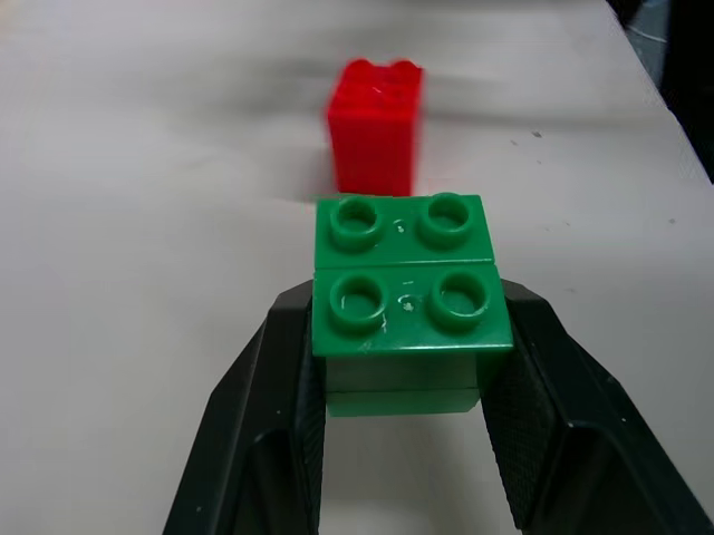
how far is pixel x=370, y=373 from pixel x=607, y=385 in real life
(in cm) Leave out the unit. 3.6
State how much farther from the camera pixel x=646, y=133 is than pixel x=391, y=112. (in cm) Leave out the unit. 3.9
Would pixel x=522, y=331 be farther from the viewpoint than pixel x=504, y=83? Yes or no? no
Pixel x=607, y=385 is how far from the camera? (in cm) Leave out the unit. 6.3
